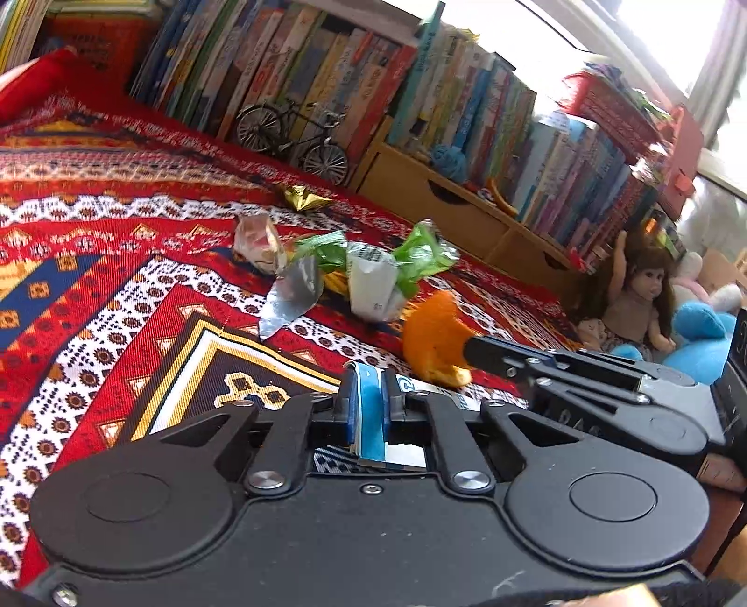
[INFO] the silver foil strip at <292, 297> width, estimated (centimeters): 2.9
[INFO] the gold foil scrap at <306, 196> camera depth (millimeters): 344
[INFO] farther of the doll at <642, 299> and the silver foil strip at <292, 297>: doll
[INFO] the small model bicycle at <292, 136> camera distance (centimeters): 43.1
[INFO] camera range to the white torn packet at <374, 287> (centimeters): 22.8
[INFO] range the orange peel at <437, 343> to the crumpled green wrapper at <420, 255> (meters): 0.062
